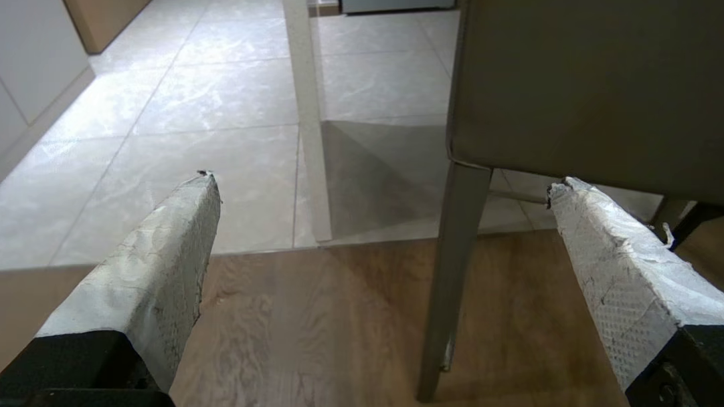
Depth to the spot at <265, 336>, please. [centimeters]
88.1 cm
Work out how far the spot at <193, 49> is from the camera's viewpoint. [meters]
2.051 m
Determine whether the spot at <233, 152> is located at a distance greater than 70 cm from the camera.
Yes
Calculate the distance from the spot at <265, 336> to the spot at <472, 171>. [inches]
24.2 in
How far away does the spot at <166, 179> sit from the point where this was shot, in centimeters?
128.1 cm
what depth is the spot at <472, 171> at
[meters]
0.443 m
